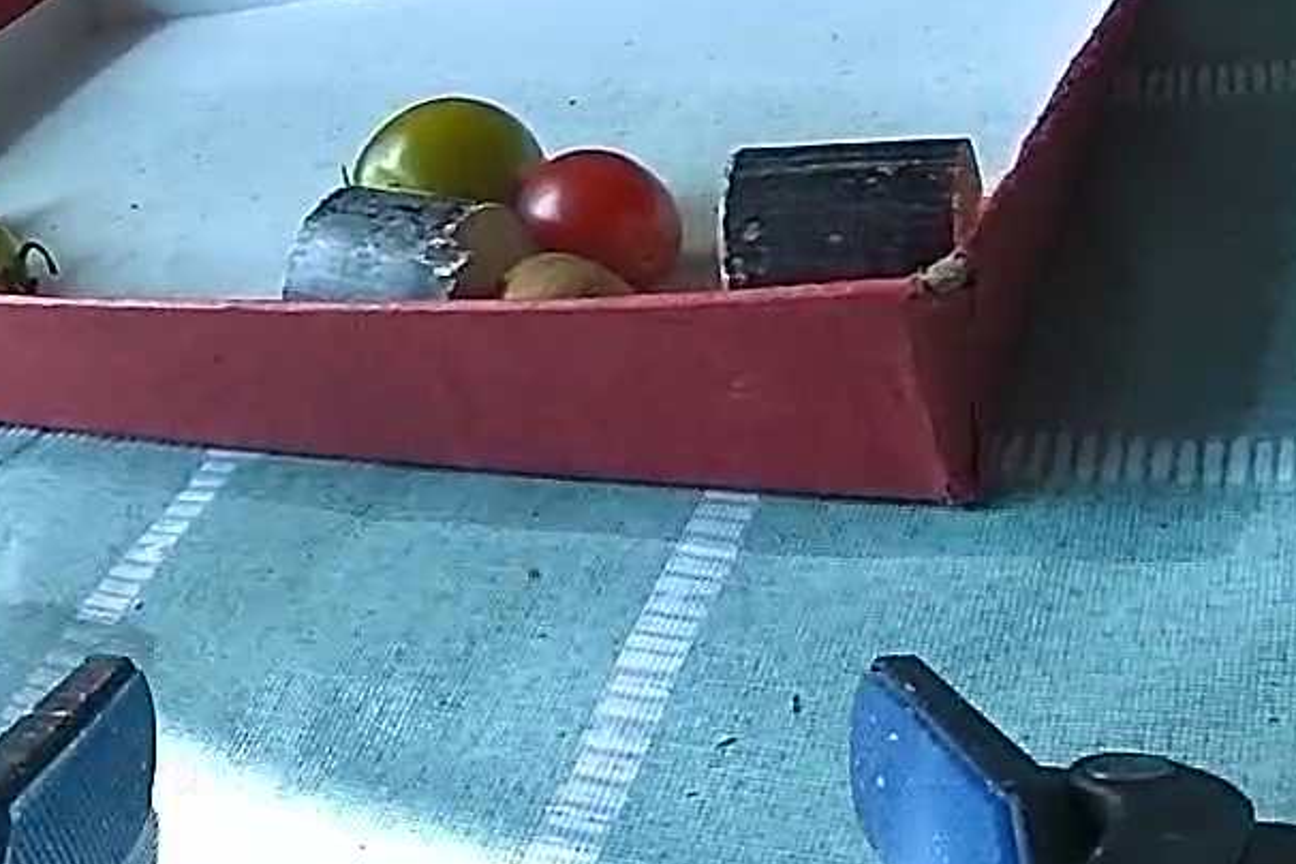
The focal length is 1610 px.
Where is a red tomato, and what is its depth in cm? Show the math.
Position in the image: (587, 206)
Edges: (526, 176), (681, 244)
Size in pixels = √((681 − 526)² + (244 − 176)²) = 169 px
Physical size ≈ 2.7 cm
Distance = focal length × physical size ÷ size in pixels = 1610 × 2.7 ÷ 169 = 25.7 cm
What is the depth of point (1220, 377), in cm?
20.4
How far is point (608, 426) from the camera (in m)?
0.218
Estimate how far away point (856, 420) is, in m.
0.198
